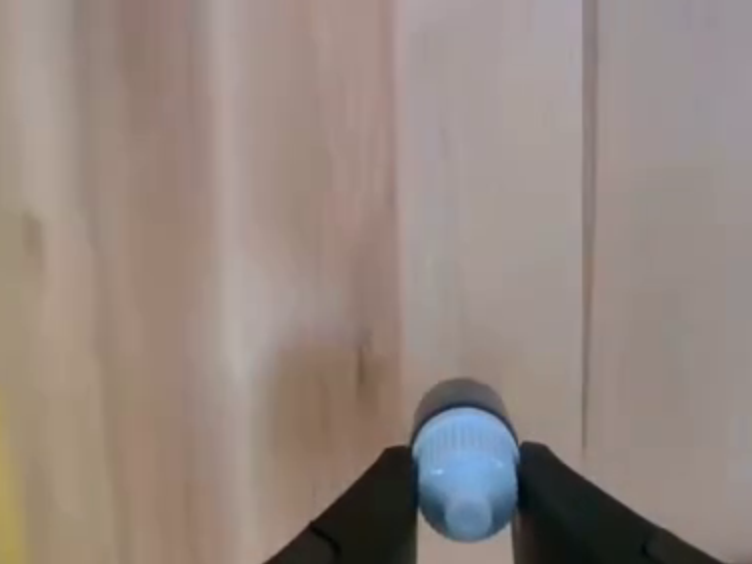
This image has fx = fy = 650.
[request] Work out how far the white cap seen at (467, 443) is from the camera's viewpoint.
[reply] 9.7 centimetres
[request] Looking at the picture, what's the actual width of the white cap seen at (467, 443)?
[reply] 1.4 centimetres
